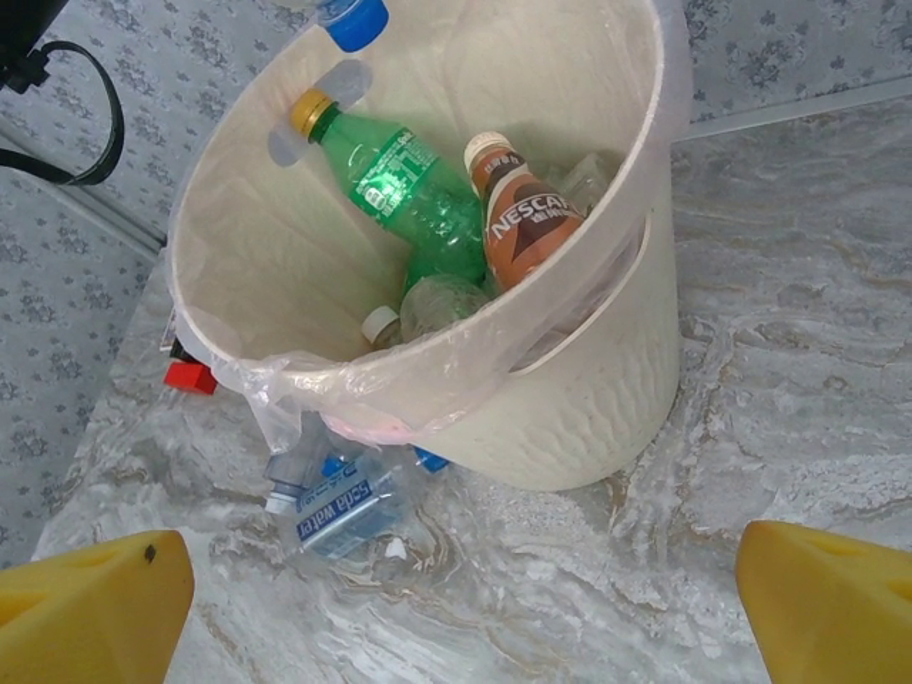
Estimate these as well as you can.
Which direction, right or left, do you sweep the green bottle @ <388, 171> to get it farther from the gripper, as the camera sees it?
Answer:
Left
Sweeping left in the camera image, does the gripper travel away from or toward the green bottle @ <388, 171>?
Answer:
Toward
